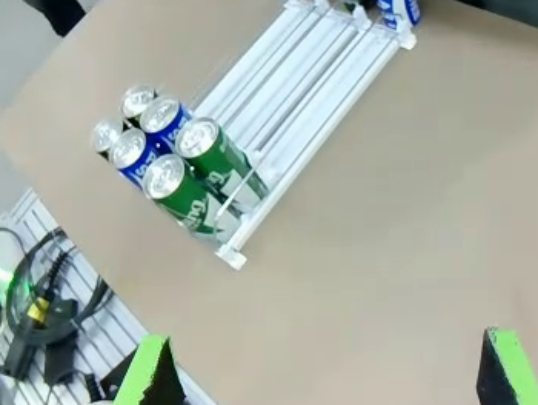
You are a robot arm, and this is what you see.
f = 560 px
the green can at (x=205, y=145) breadth ... 2 in.
